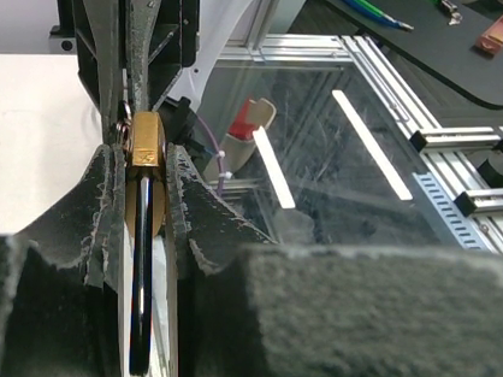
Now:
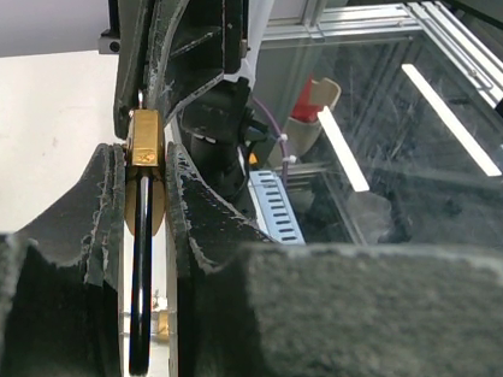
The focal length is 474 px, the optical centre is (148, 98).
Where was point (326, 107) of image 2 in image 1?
[261, 127]
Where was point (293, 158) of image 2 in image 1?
[228, 174]
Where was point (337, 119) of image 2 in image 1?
[271, 139]
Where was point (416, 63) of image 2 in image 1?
[346, 91]
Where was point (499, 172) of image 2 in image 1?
[411, 197]
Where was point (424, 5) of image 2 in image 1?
[355, 39]
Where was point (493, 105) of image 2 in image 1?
[409, 136]
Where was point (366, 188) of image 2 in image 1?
[292, 206]
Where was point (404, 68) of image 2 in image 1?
[335, 94]
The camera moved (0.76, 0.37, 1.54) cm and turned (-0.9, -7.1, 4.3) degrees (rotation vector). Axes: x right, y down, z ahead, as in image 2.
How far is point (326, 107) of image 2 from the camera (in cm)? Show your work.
In image 1: (261, 127)
Lens distortion: small
Corrected for the turn = (261, 127) rotated by (0.9, 7.1, -4.3) degrees = (327, 109)
Disparity in y = 109 - 107 = 2 px, too small to triangulate
Depth by eye ≈ 73.7 cm
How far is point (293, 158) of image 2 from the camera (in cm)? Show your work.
In image 1: (228, 174)
Lens distortion: small
Corrected for the turn = (228, 174) rotated by (0.9, 7.1, -4.3) degrees = (295, 160)
Disparity in x = 295 - 293 = 2 px, too small to triangulate
Depth by eye ≈ 63.7 cm
